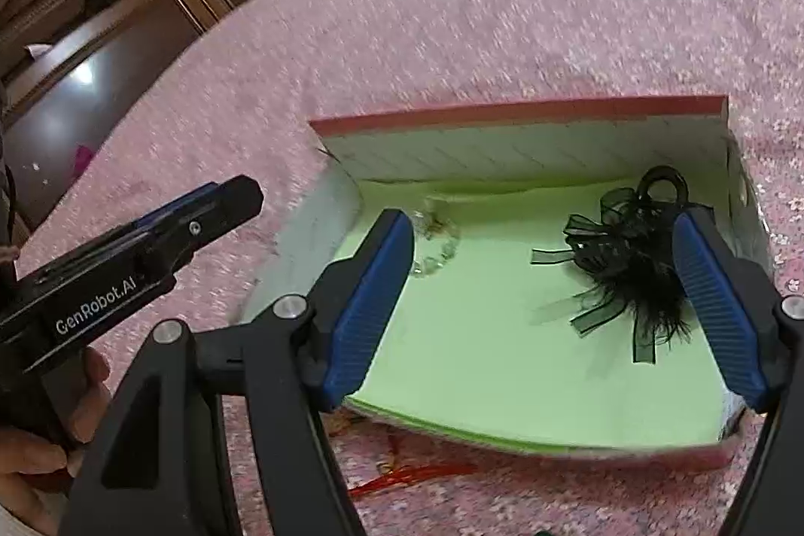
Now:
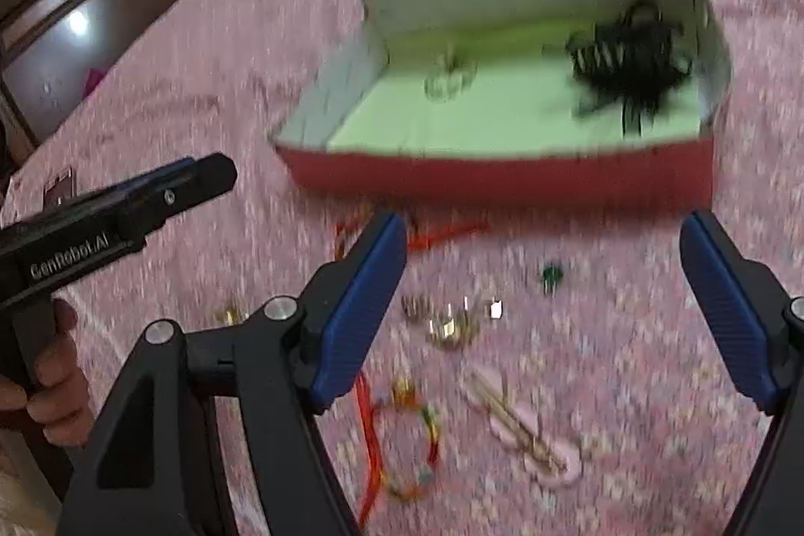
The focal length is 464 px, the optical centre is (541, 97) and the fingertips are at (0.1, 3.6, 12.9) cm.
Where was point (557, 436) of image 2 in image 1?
out of view
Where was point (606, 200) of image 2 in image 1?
[608, 465]
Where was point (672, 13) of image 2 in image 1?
[700, 186]
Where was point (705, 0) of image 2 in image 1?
[742, 164]
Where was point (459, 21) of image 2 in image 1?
[439, 171]
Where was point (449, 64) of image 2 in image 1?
[428, 225]
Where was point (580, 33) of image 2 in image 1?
[584, 215]
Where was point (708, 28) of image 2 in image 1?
[745, 204]
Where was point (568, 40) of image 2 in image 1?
[569, 222]
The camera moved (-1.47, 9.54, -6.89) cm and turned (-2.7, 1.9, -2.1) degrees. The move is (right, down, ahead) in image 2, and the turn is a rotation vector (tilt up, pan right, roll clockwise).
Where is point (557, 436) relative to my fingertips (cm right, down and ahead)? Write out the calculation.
Same point in image 1: out of view, so can't triangulate
Estimated depth ≈ 13.9 cm
Right of the camera ≈ 0.6 cm
Down from the camera ≈ 12.7 cm
Offset = (right, down, depth) − fingertips = (0.6, 12.7, 13.9) − (0.1, 3.6, 12.9) = (0.5, 9.1, 1.0) cm
Would the fingertips close on that exact spot? no
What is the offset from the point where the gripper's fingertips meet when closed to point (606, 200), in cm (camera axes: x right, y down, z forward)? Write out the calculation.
Same point in image 1: (608, 465)
Lens distortion: too large to triangulate
Estimated depth ≈ 22.0 cm
Right of the camera ≈ 3.2 cm
Down from the camera ≈ 5.0 cm
Offset = (right, down, depth) − fingertips = (3.2, 5.0, 22.0) − (0.1, 3.6, 12.9) = (3.1, 1.4, 9.1) cm
Would the fingertips close on that exact spot? no
